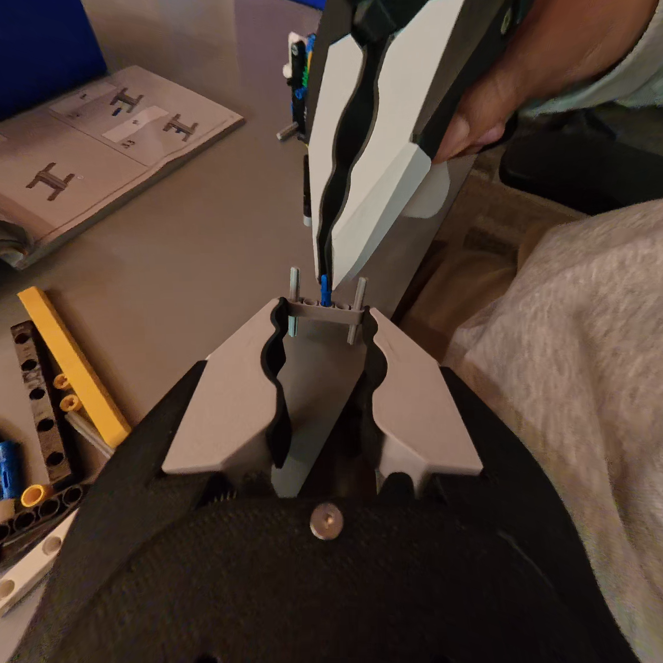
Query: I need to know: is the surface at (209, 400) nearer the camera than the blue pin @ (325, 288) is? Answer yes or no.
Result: Yes
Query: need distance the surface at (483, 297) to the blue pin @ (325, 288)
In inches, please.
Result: About 4.5 inches.
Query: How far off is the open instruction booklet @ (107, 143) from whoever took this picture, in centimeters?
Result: Depth: 20.7 centimeters.
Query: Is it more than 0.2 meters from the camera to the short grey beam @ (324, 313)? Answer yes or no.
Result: No
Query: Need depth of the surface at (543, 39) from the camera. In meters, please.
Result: Roughly 0.100 meters from the viewpoint.
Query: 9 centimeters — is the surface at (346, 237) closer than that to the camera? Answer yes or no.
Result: No
